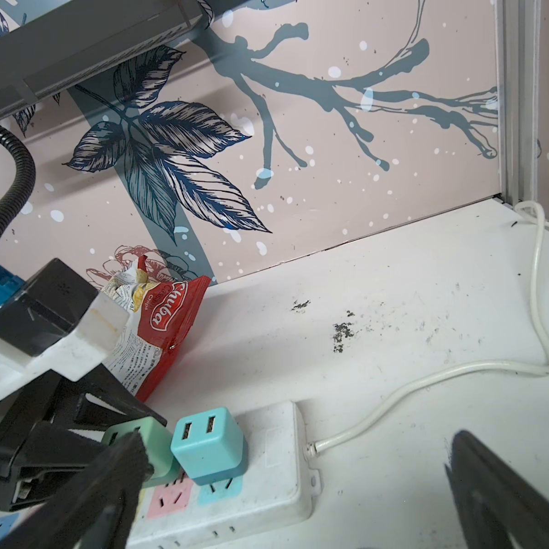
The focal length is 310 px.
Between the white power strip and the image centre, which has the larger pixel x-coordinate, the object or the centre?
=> The centre
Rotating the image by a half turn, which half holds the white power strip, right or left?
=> Right
